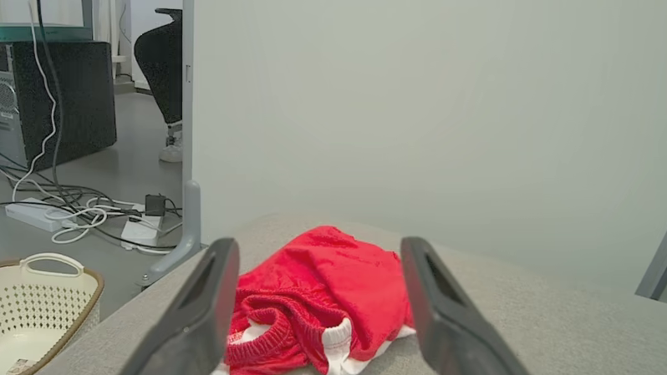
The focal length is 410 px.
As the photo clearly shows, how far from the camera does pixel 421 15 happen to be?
74.1 cm

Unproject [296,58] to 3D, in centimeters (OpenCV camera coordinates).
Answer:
(-7.4, -25.3, 83.0)

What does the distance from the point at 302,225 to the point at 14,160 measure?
1.32 metres

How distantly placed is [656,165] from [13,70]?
5.439 feet

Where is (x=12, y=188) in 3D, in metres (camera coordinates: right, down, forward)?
(-1.099, 0.001, 1.369)

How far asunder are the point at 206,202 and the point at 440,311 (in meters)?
0.98

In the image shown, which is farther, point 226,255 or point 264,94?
point 264,94

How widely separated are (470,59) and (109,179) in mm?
1395

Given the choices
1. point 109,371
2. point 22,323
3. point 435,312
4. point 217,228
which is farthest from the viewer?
point 217,228

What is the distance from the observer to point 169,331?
72mm

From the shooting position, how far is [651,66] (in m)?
0.65

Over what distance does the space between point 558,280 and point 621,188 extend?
1.082ft

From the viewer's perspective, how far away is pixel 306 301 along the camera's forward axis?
0.32 metres

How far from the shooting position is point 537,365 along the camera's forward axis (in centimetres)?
32.3

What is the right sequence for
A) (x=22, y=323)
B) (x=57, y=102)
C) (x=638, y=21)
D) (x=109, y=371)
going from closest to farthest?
(x=109, y=371), (x=638, y=21), (x=22, y=323), (x=57, y=102)

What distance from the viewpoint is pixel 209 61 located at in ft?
2.92

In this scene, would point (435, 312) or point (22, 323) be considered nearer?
point (435, 312)

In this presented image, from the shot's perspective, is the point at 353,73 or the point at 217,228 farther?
the point at 217,228

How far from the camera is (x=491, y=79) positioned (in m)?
0.73

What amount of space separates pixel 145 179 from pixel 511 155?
1.38 meters

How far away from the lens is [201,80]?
35.79 inches

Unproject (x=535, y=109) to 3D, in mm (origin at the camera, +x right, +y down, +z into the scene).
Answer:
(350, -134, 723)

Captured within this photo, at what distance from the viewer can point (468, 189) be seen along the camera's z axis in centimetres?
79.2
